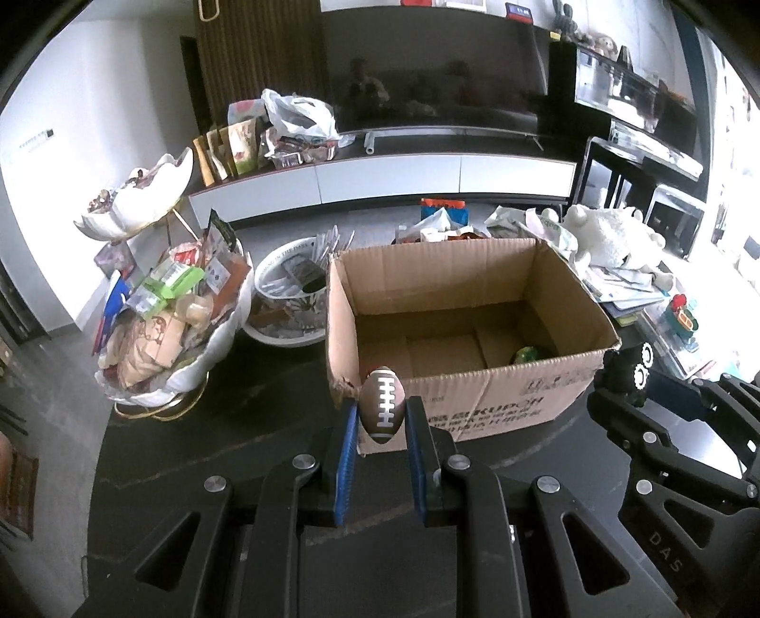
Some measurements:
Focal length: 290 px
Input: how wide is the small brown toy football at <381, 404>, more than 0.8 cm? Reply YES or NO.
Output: YES
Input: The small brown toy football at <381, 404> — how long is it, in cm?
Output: About 3.2 cm
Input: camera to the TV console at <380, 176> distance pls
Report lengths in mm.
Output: About 1190 mm
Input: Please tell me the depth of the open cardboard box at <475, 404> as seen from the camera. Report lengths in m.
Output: About 0.212 m
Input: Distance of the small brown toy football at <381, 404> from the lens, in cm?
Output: About 11.2 cm
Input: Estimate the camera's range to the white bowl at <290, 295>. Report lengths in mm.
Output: About 364 mm
